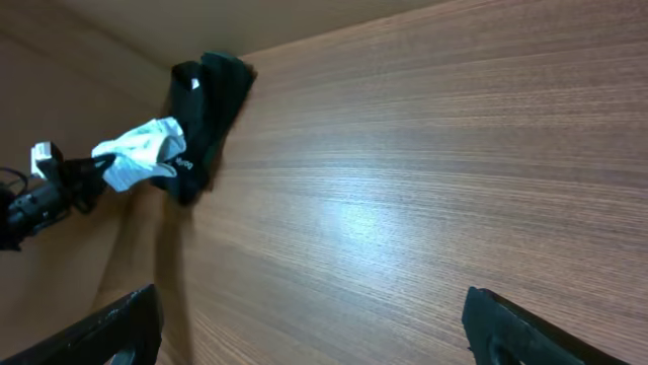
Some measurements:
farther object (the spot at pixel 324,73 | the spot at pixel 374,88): The spot at pixel 324,73.
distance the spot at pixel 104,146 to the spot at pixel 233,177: 25cm.
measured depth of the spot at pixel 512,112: 33cm.
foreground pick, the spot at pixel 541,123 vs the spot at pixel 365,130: The spot at pixel 541,123.
